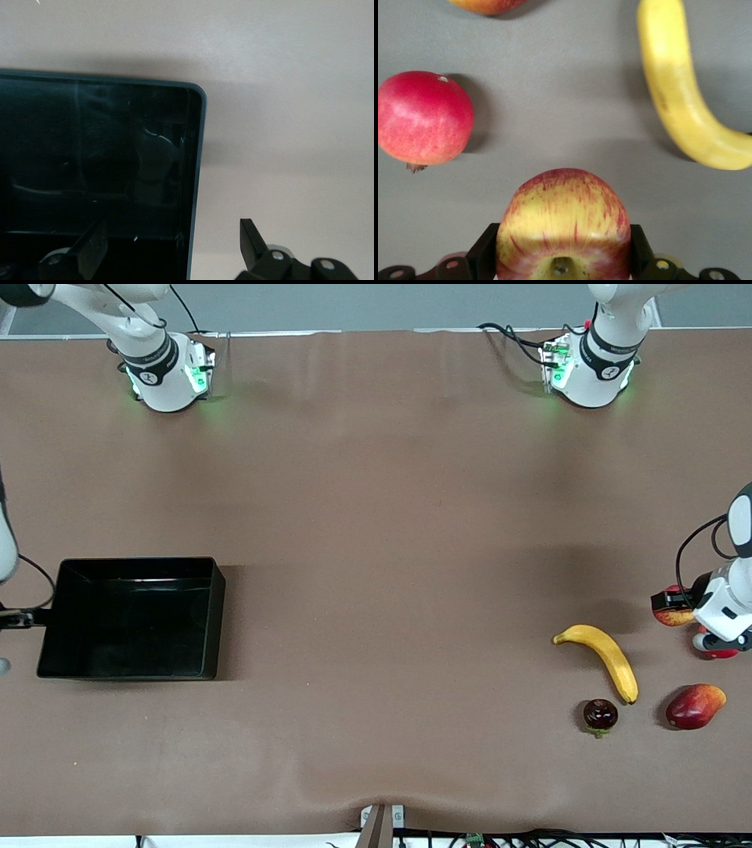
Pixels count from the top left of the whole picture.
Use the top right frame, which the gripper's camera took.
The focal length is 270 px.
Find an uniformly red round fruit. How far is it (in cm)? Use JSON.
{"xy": [423, 117], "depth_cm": 19.8}
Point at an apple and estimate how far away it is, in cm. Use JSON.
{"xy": [563, 239], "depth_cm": 12.1}
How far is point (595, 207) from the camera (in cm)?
12.9
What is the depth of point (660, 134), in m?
0.267
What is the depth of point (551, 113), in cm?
26.5
